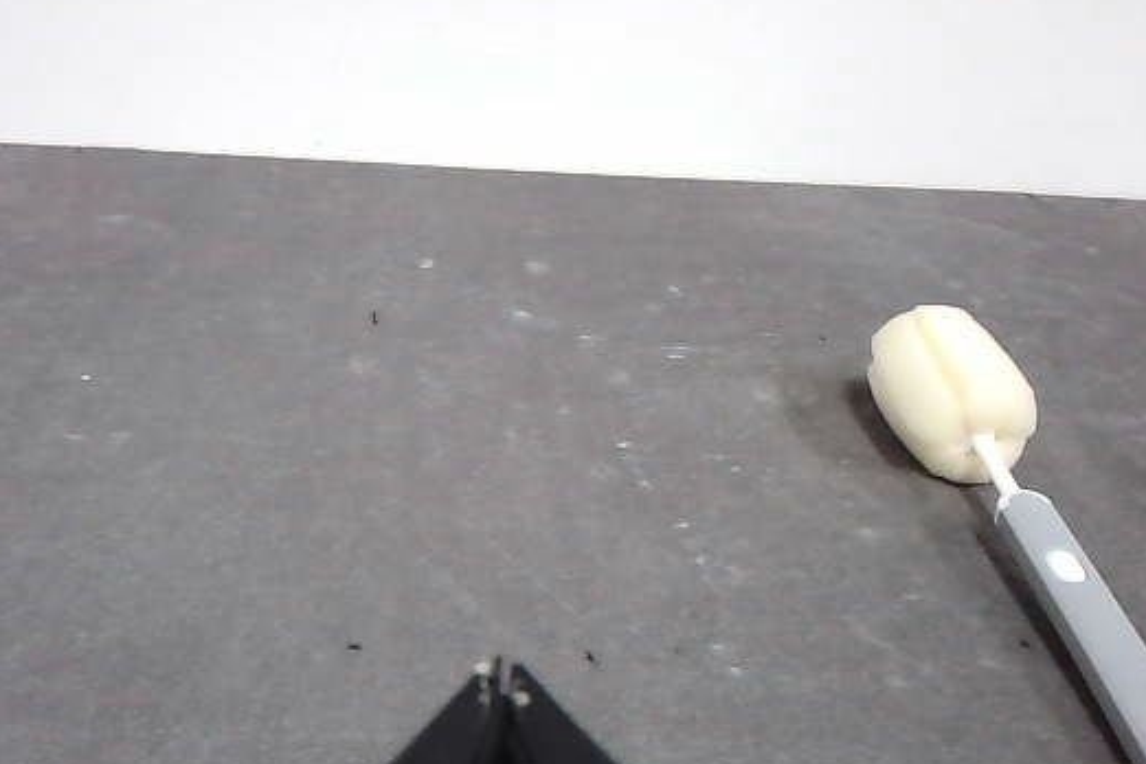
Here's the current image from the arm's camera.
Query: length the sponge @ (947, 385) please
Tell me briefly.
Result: Around 8.0 cm, longest side.
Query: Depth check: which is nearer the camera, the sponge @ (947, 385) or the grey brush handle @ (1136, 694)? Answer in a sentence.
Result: The grey brush handle is in front.
